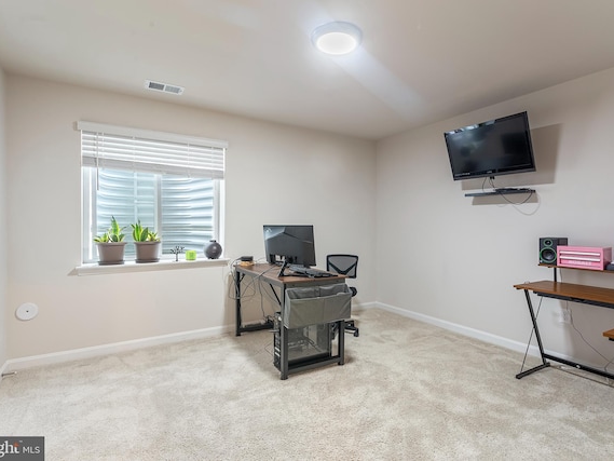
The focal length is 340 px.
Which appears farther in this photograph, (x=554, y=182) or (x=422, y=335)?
(x=422, y=335)

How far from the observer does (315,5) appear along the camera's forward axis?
1952 millimetres

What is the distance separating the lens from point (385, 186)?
4.89 m

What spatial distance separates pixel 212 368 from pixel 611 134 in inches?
151

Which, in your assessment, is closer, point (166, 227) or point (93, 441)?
point (93, 441)

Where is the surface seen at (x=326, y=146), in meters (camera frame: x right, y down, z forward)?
(0.27, -1.15, 4.58)

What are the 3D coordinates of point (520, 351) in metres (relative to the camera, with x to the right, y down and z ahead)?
(2.10, 1.19, 3.26)

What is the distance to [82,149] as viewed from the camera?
10.4 ft

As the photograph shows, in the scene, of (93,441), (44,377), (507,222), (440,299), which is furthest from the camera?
(440,299)

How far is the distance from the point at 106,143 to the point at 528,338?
4.50 m

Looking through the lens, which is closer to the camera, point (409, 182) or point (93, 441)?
point (93, 441)

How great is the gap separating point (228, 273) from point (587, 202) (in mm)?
3533

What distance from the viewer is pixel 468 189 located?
379 cm

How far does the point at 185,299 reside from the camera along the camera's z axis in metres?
3.64

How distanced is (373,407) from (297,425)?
1.81 ft

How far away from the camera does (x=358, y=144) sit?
4870 mm

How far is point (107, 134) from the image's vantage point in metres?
3.28

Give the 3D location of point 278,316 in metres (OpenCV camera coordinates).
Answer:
(-0.24, 0.74, 2.89)

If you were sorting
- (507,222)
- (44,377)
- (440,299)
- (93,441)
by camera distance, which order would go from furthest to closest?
(440,299) → (507,222) → (44,377) → (93,441)

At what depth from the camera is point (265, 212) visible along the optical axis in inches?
162

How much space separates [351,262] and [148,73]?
2921 mm

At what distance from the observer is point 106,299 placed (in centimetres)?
326

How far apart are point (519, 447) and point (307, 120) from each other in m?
3.59
